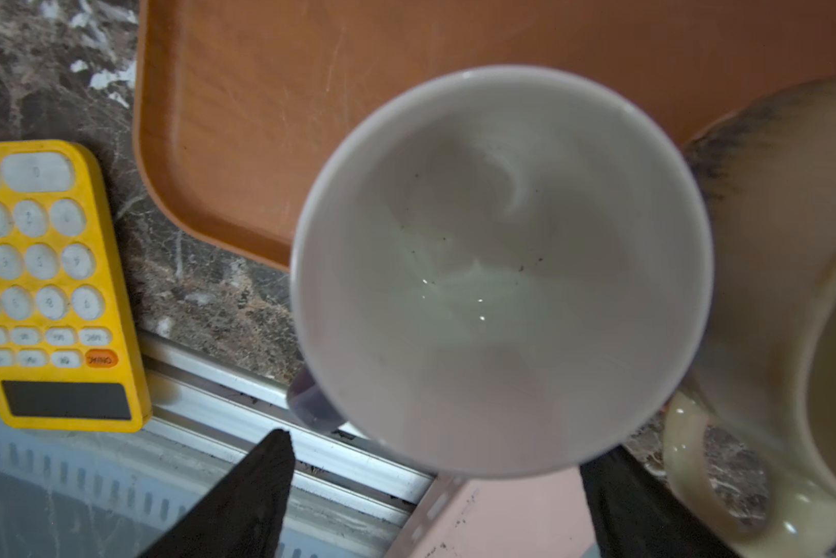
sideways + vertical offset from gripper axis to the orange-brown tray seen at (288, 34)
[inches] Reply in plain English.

You'd move 2.4 inches to the left and 3.9 inches up.

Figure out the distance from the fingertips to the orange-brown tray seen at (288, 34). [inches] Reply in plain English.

Something like 6.0 inches.

